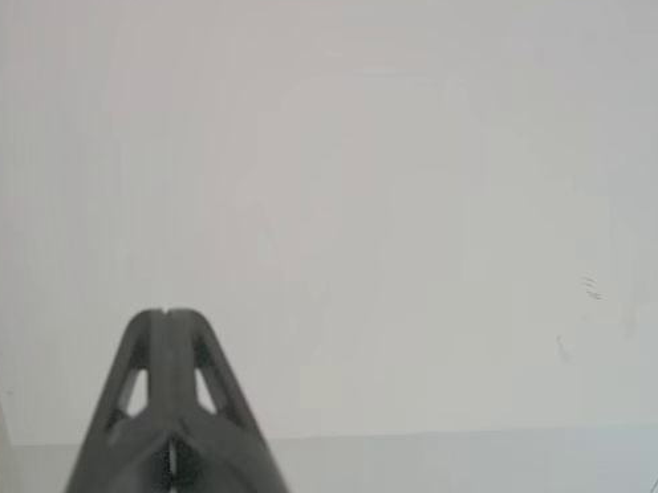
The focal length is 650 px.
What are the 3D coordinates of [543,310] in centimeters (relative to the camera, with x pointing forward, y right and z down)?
(71.3, 20.3, 6.3)

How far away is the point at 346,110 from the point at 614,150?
0.229m

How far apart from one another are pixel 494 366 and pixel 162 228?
15.15 inches

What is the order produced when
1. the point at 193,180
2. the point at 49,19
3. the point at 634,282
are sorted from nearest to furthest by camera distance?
the point at 49,19
the point at 193,180
the point at 634,282

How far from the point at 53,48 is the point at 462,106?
337mm

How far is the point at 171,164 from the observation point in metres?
0.566

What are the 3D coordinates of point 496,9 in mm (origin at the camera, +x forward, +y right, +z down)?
(525, 121, -179)

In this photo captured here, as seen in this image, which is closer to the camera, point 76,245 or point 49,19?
point 49,19

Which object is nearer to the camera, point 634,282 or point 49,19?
point 49,19

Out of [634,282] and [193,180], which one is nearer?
[193,180]

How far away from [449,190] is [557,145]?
9.3 cm

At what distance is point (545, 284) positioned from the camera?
69.2 cm

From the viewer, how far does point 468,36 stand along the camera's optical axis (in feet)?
1.754

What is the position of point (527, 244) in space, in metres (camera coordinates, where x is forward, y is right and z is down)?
(0.658, 0.175, -0.003)

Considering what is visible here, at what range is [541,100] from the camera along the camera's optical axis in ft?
1.884

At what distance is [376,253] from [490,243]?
0.102m

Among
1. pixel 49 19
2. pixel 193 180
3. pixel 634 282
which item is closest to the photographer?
pixel 49 19

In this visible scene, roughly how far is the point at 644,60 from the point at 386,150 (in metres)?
0.204

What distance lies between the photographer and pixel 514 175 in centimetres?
61.2

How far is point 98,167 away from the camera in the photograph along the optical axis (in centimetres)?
55.2

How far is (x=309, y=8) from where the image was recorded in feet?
1.678

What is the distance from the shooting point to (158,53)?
0.508 m

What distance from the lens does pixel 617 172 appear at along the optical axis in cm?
62.7
